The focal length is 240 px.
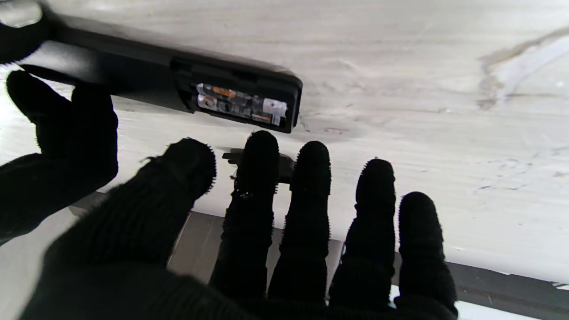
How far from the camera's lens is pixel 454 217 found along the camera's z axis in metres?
0.206

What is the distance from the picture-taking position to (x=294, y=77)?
10.5 centimetres

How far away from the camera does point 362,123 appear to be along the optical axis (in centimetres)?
12.4

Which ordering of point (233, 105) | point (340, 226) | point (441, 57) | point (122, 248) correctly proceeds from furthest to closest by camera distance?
point (340, 226)
point (233, 105)
point (441, 57)
point (122, 248)

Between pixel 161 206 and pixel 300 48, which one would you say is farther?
pixel 300 48

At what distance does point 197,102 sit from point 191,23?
0.036m

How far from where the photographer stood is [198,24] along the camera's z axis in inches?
3.65

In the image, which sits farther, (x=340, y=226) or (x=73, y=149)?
(x=340, y=226)

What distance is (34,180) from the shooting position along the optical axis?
0.365 feet

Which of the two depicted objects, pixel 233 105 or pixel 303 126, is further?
pixel 303 126

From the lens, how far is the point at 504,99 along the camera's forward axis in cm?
9.2

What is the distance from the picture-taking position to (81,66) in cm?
11.7

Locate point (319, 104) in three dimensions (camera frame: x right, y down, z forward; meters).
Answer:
(0.018, -0.028, 0.118)

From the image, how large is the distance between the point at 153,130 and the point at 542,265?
44.2cm

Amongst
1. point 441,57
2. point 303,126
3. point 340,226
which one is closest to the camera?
point 441,57

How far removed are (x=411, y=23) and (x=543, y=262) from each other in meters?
0.355

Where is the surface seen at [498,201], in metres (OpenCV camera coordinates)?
(0.148, 0.027, 0.165)

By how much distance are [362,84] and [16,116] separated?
0.314m

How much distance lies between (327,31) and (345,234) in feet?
1.071

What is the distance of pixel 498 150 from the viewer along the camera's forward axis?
118 millimetres

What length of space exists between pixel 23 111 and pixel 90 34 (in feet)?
0.225

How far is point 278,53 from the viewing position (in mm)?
97

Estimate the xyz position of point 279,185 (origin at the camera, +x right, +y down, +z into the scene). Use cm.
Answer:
(-0.4, 2.3, 23.7)
